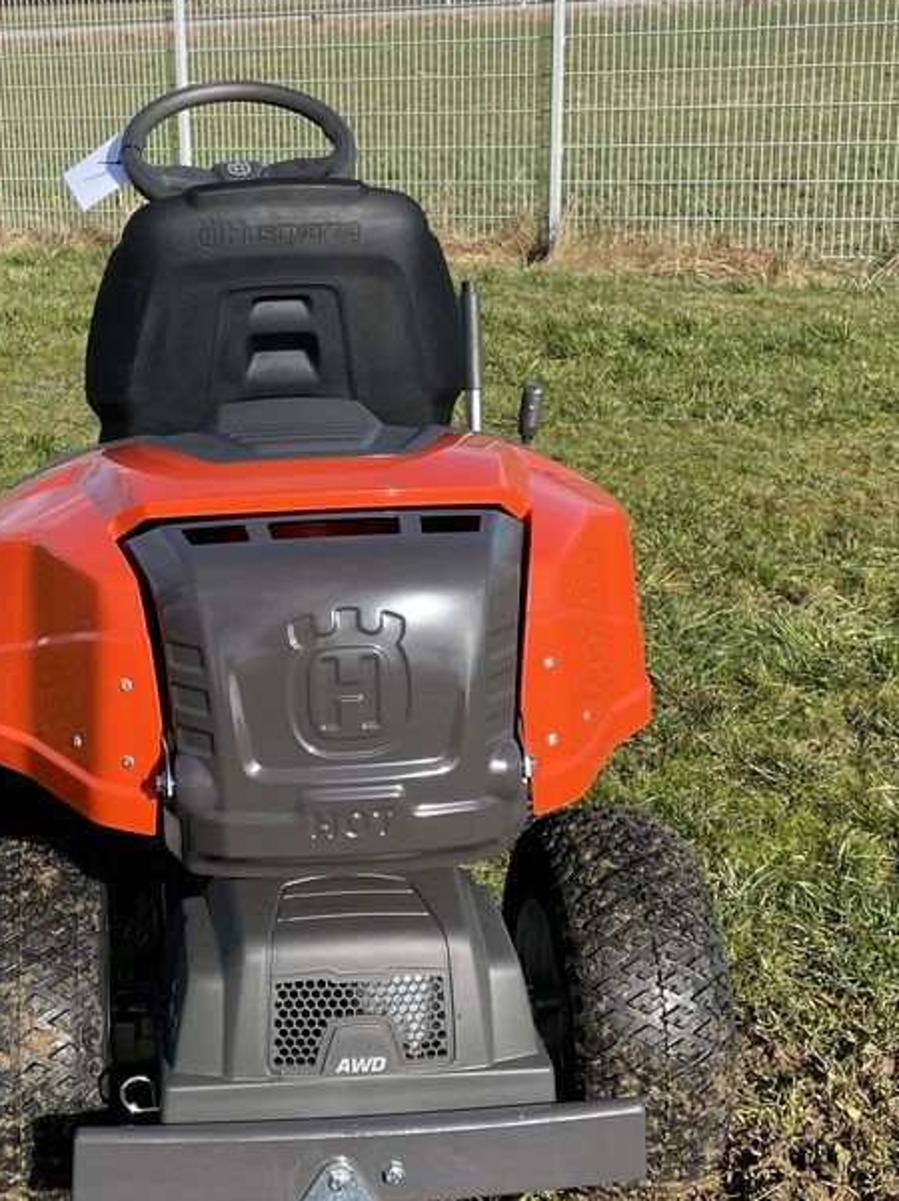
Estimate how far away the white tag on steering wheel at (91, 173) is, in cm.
355.7
